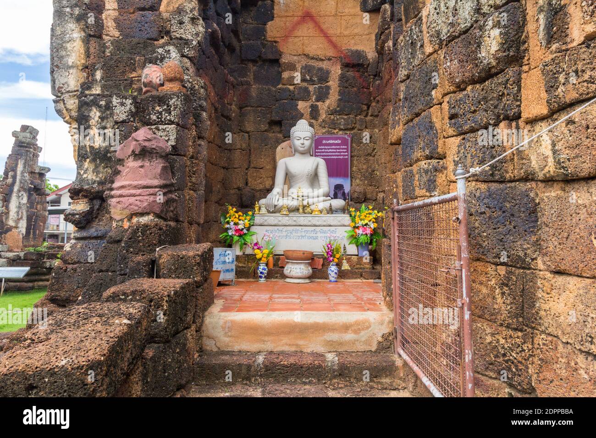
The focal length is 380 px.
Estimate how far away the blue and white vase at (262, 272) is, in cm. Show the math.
Opposite edges: (262, 261), (262, 282)
Real size: about 30.5 cm
Apparent size = 282 - 261 = 21 px
Depth = focal length * real size / apparent size = 380 * 30.5 / 21 = 551.9 cm
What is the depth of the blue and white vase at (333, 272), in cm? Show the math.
Opposite edges: (333, 261), (333, 282)
Real size: about 31.2 cm
Apparent size = 282 - 261 = 21 px
Depth = focal length * real size / apparent size = 380 * 31.2 / 21 = 564.6 cm
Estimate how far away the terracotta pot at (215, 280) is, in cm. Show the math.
Opposite edges: (217, 269), (214, 288)
Real size: about 24.5 cm
Apparent size = sqrt((217 - 214)^2 + (288 - 269)^2) = 19 px
Depth = focal length * real size / apparent size = 380 * 24.5 / 19 = 490.0 cm
